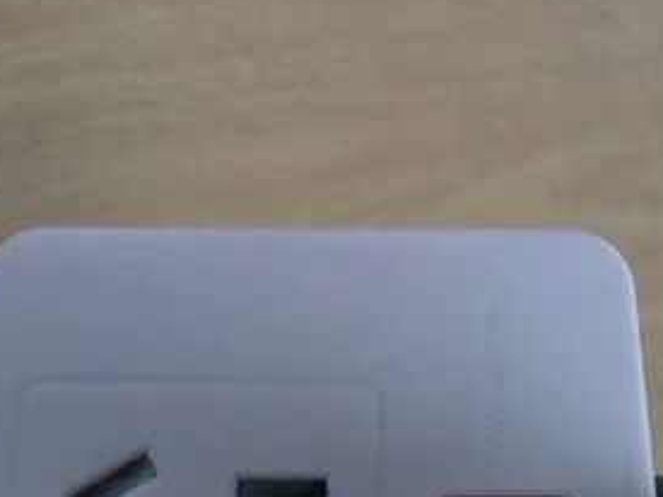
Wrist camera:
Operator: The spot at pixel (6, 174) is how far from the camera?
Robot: 8.5 in
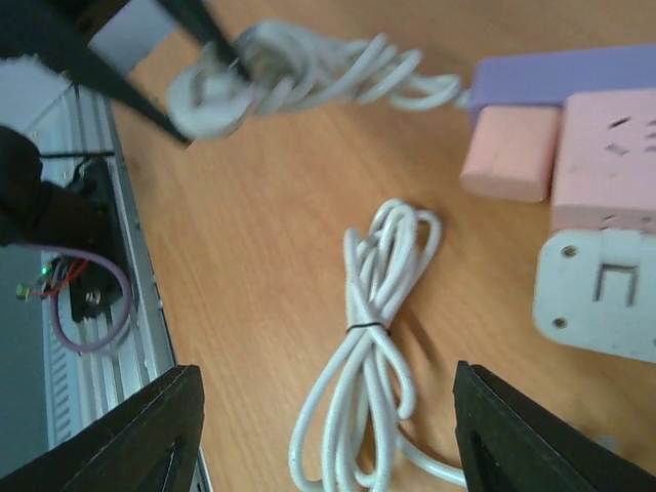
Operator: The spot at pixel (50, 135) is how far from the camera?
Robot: 22.9 in
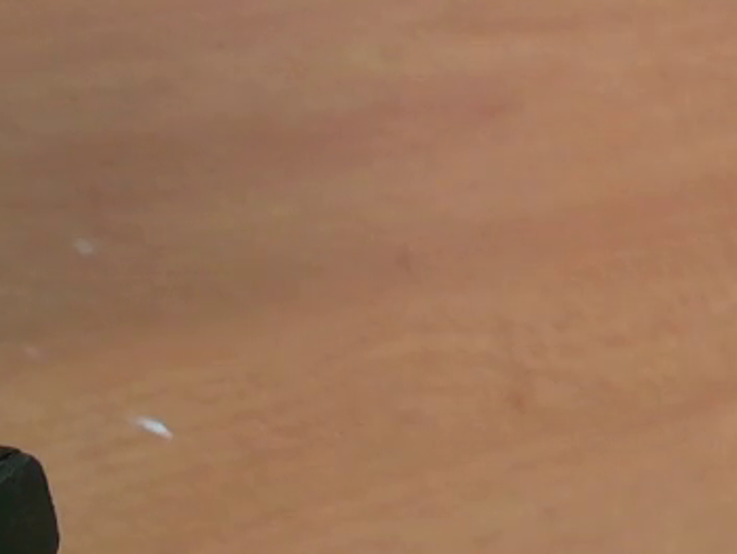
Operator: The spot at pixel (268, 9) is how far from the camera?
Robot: 11.6 in
